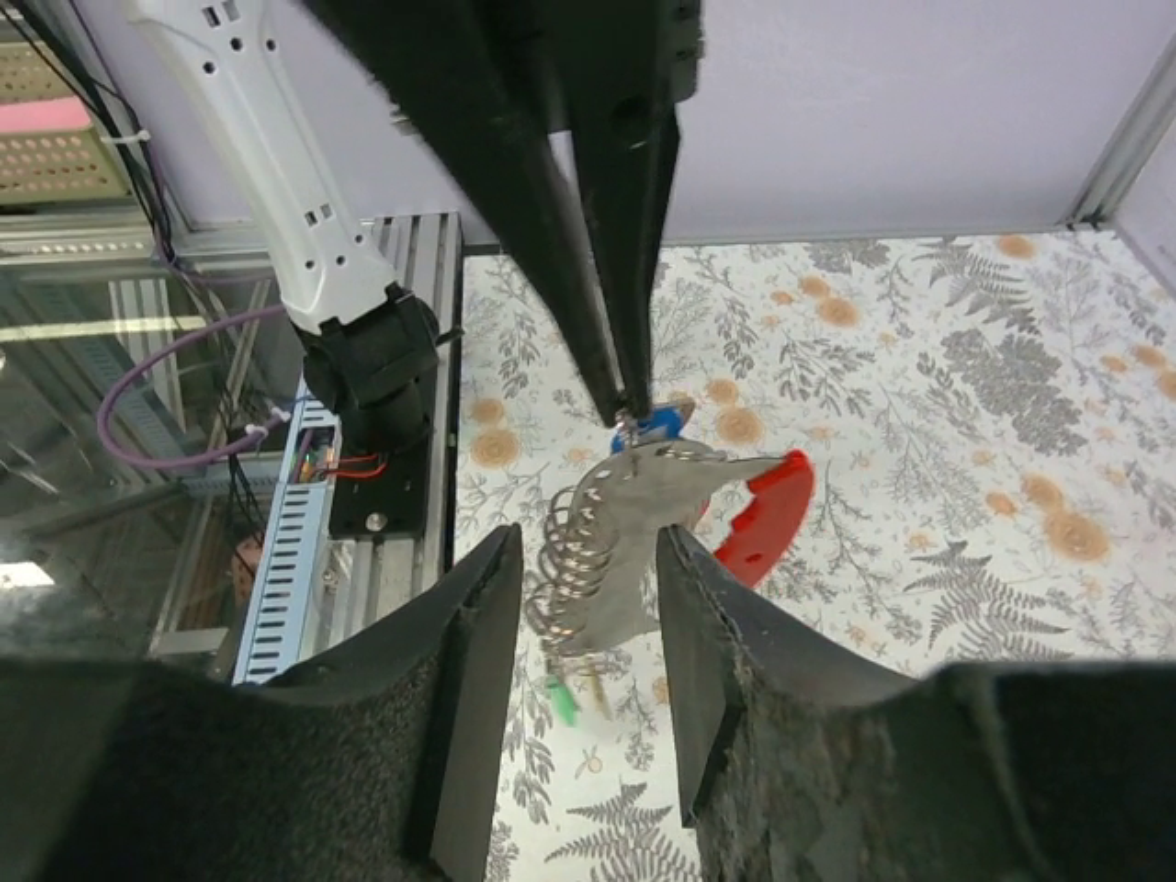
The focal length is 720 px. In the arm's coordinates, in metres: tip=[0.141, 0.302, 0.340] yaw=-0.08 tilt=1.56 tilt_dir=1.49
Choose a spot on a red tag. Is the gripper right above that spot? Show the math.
Red tag: at (765, 528)
Spot straight below the gripper: (597, 854)
Error right in the image ~ 0.061 m
Error up in the image ~ 0.061 m
Image right, in the arm's axes = (cos(yaw), sin(yaw)) = (cos(-0.08), sin(-0.08)) = (0.997, -0.080)
Image up, in the arm's axes = (-sin(yaw), cos(yaw)) = (0.080, 0.997)
Move = error right * image right + error up * image up = 0.061 * (0.997, -0.080) + 0.061 * (0.080, 0.997) = (0.066, 0.056) m
New position = tip + move = (0.141, 0.302) + (0.066, 0.056) = (0.207, 0.358) m
Distance to move = sqrt(0.066**2 + 0.056**2) = 0.087 m
Lined up (within 0.02 m)? 0.087 >= 0.02, so no
